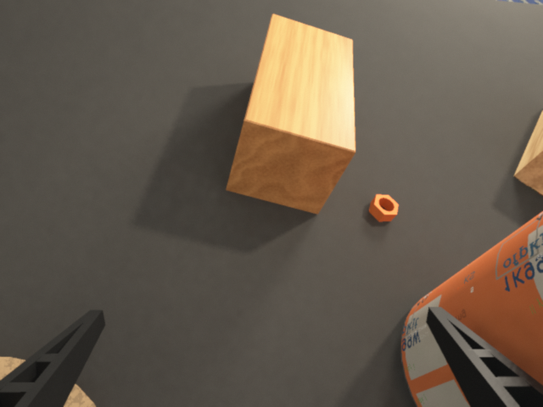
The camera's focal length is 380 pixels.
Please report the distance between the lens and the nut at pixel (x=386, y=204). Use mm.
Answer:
206
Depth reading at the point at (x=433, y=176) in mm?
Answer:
235
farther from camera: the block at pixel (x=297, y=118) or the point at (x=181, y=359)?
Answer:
block at pixel (x=297, y=118)
